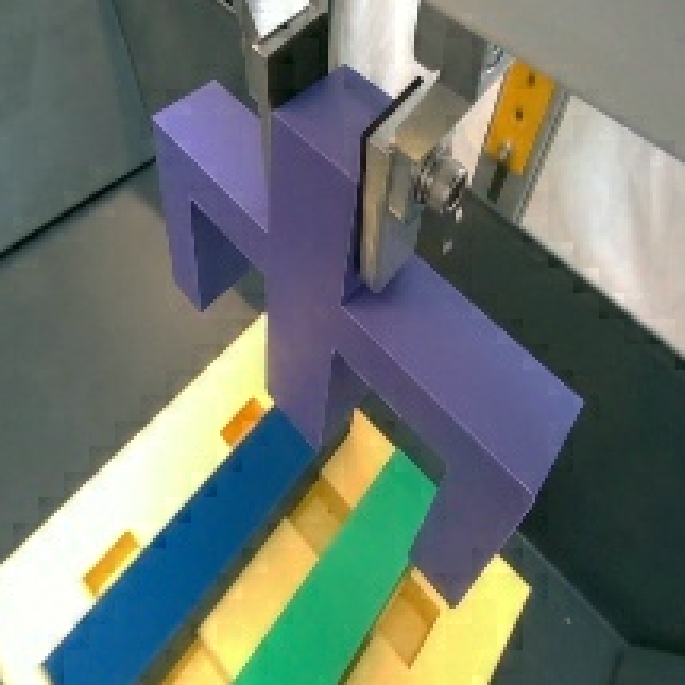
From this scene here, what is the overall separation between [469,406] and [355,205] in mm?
48

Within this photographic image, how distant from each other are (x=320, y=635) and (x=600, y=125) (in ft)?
1.09

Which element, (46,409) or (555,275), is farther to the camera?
(46,409)

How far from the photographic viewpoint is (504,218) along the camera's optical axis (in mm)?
331

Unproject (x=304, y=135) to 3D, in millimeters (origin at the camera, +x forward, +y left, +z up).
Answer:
(122, 10, 39)

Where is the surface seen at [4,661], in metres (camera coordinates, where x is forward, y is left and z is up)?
(0.250, 0.176, -0.125)

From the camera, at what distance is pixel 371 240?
0.12 meters

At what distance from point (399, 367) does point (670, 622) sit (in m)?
0.32

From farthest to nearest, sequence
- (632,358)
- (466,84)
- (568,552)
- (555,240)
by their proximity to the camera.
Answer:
1. (555,240)
2. (568,552)
3. (632,358)
4. (466,84)

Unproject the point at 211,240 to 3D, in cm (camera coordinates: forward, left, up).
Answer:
(20.0, 5.4, 3.2)

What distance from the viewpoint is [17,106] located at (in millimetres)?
444

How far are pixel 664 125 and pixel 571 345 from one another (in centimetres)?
28.7

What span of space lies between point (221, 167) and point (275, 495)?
167 millimetres

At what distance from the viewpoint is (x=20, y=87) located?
446 millimetres

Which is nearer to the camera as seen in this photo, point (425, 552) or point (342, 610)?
point (425, 552)

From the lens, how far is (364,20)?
463mm

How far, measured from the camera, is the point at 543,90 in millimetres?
328

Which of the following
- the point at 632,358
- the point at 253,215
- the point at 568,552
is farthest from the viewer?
the point at 568,552

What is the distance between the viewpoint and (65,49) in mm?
470

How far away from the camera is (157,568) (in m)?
0.26

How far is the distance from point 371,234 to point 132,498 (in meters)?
0.24

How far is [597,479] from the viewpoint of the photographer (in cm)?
34.5

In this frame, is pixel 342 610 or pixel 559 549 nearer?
pixel 342 610
